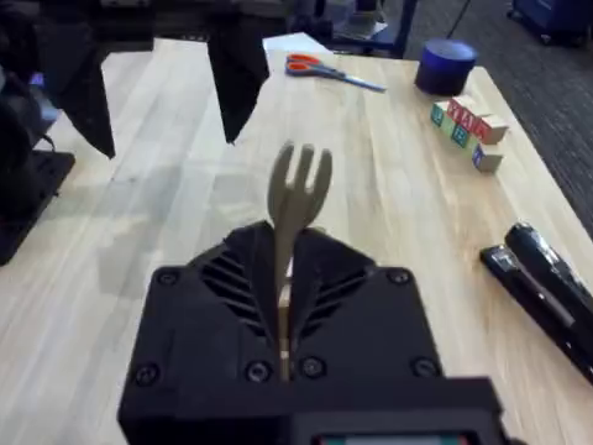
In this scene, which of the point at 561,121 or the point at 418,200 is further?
the point at 561,121

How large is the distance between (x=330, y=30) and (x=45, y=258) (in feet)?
7.288

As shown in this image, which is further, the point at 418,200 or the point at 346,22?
the point at 346,22

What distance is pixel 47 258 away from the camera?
19.35 inches

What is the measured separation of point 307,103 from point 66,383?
1.907 feet

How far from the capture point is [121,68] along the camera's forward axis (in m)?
0.844

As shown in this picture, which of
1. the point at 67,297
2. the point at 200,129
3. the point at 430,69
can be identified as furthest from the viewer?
the point at 430,69

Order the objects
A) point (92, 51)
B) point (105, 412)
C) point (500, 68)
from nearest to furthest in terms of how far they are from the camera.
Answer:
point (92, 51), point (105, 412), point (500, 68)

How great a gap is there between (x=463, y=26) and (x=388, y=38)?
1.697 meters

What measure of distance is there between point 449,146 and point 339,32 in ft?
6.309

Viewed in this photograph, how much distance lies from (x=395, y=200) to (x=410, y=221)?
43 millimetres

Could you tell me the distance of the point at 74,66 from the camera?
13.01 inches

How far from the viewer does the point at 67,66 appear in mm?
329

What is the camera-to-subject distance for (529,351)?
1.520ft

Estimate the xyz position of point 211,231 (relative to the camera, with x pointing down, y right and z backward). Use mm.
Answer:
(11, -103, -545)

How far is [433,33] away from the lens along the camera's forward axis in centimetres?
358.4

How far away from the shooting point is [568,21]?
3515 millimetres

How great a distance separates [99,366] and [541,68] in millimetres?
3616

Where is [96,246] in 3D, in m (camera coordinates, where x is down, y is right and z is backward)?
(0.028, -0.230, -0.512)

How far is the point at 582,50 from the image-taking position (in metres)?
3.561

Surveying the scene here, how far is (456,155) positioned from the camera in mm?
716

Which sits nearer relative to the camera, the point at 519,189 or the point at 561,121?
the point at 519,189

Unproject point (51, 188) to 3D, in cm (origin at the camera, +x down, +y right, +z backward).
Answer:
(-4.3, -31.3, -56.5)
